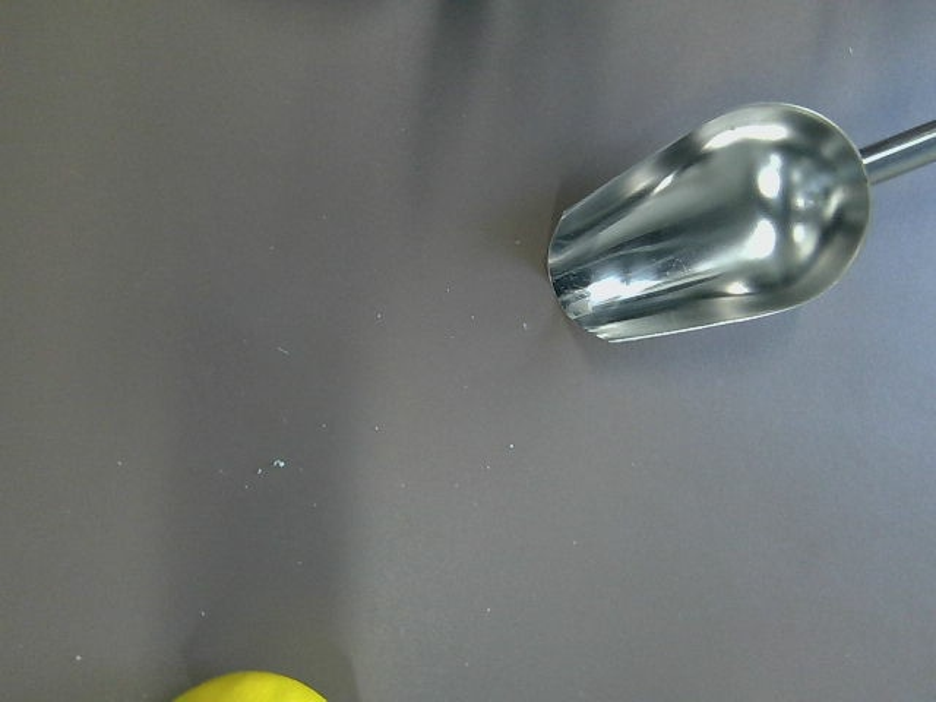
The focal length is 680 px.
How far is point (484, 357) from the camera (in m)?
0.349
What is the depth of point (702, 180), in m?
0.325
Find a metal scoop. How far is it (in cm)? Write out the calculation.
Location: (739, 223)
Edges: (704, 125), (795, 306)
Apparent size = sqrt((795 - 704)**2 + (306 - 125)**2) = 203 px
Real size ~ 9.7 cm
Distance = focal length * real size / apparent size = 680 * 9.7 / 203 = 32.5 cm
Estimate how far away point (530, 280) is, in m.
0.349
